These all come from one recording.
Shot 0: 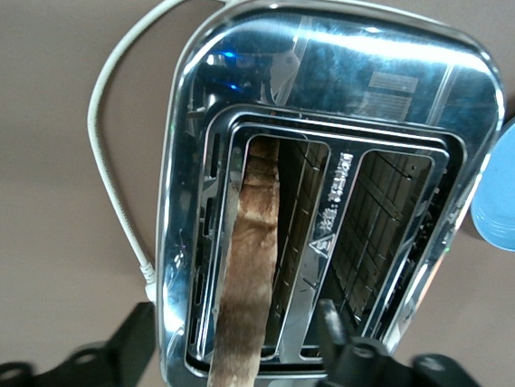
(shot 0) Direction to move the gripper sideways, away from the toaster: left.
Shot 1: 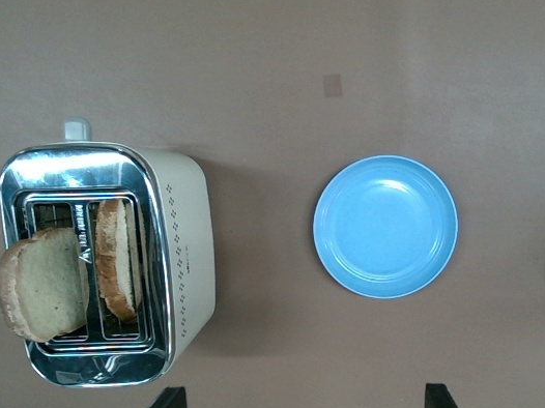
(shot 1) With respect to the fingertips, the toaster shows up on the left side of the frame.
